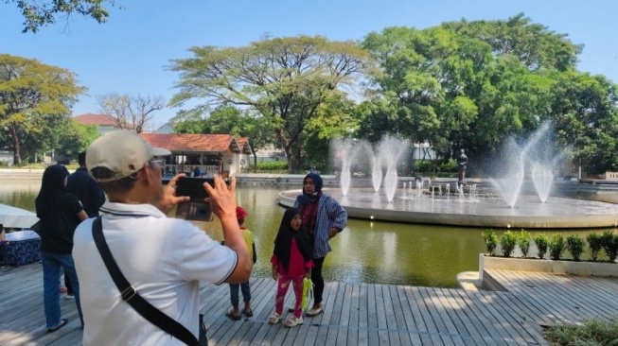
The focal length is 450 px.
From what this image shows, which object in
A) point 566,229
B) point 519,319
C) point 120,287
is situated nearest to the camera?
point 120,287

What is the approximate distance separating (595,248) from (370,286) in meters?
4.18

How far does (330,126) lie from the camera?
3681 cm

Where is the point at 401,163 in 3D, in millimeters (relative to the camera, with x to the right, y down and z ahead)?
(8024, -860, 39188)

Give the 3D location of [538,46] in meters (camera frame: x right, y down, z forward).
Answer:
(20.78, -11.46, 41.09)

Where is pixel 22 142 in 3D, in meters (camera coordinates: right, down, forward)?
(-29.70, -3.19, 46.91)

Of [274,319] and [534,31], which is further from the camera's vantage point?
[534,31]

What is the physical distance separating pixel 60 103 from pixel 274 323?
4747 cm

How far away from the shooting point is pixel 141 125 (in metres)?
46.9

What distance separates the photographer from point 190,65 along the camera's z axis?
36.5 m

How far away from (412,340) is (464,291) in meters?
2.01

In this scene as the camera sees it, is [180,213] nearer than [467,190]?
Yes

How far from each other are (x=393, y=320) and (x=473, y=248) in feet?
21.9

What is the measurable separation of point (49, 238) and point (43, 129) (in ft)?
162

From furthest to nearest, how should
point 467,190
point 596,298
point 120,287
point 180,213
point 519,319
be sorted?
1. point 467,190
2. point 596,298
3. point 519,319
4. point 180,213
5. point 120,287

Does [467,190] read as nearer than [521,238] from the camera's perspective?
No

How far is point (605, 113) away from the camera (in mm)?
34812

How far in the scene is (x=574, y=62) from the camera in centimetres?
4481

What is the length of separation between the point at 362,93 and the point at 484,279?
31.3 m

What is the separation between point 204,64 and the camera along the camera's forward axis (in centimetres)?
3600

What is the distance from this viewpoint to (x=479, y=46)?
3500 centimetres

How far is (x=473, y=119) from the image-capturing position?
34.8 m

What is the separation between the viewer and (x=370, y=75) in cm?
3600
